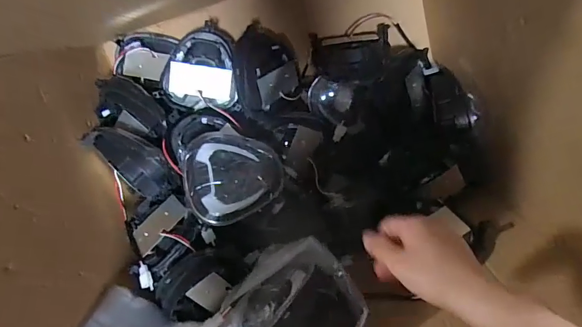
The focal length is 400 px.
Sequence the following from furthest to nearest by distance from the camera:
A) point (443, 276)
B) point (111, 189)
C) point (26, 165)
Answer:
point (111, 189)
point (26, 165)
point (443, 276)

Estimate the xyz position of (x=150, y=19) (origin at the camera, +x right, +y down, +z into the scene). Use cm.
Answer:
(-23.8, -24.4, 67.6)

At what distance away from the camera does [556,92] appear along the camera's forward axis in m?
0.456

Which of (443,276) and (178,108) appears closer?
(443,276)

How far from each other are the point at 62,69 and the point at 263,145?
13.16 inches

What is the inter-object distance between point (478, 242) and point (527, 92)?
0.225m

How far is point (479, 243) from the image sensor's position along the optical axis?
0.591m

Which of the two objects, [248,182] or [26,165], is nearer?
[26,165]

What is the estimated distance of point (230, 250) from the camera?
59.9cm

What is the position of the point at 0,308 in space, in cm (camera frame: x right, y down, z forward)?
(-29.1, 14.5, 39.8)

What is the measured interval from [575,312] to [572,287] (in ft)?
0.091

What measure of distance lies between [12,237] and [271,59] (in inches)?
17.95

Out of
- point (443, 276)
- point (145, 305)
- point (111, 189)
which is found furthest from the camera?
point (111, 189)

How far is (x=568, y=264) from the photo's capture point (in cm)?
46.4

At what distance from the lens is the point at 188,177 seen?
1.930ft

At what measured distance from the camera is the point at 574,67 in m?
0.414

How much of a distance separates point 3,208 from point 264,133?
0.393 meters

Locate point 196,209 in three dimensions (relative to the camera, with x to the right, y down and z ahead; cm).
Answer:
(-13.7, 6.7, 57.7)

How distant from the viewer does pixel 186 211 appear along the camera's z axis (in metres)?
0.636

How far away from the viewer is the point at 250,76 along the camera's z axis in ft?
2.187

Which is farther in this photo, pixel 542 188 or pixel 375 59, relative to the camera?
pixel 375 59

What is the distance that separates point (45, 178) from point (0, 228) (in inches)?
4.09

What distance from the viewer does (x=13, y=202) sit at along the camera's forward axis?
1.511ft
